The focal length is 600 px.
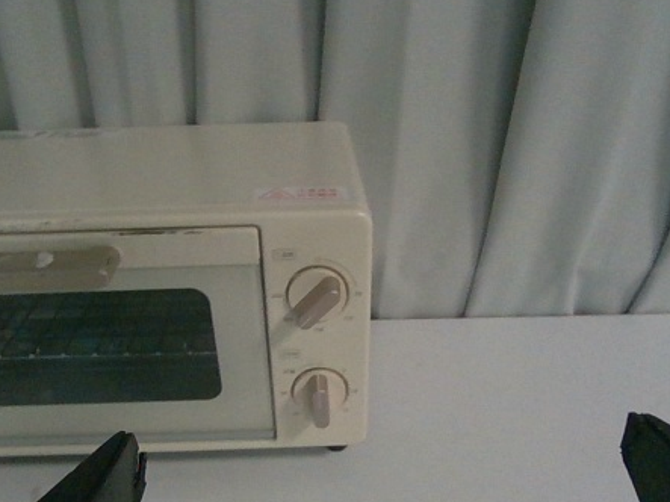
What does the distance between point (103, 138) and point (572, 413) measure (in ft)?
1.393

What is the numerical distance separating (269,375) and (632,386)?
31.2cm

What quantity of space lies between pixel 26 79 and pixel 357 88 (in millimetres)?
260

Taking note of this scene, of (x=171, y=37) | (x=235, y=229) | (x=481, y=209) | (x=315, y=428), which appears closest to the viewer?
(x=235, y=229)

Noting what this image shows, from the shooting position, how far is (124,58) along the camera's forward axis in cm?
47.3

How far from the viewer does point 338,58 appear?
0.475 meters

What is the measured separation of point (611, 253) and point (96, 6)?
48.2 cm

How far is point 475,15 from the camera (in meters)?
0.471

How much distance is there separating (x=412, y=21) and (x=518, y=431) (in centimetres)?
31.7

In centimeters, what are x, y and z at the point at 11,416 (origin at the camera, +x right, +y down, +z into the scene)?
(-21.8, 11.1, 38.6)

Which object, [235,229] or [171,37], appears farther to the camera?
[171,37]

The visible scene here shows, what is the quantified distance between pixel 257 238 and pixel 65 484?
0.853 feet

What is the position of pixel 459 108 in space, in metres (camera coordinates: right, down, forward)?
(0.099, -0.114, 0.501)

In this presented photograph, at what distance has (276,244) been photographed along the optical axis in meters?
0.339

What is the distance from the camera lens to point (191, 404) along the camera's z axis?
1.281 ft

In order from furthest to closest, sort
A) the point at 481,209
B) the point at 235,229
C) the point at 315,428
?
the point at 481,209 → the point at 315,428 → the point at 235,229

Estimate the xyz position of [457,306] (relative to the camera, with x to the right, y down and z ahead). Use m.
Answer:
(0.118, 0.054, 0.587)

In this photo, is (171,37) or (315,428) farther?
(171,37)

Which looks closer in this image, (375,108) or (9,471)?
(9,471)

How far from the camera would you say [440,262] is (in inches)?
22.14

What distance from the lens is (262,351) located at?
37.4 centimetres

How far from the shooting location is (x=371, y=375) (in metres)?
0.506

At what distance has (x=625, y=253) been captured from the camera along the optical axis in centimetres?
56.5
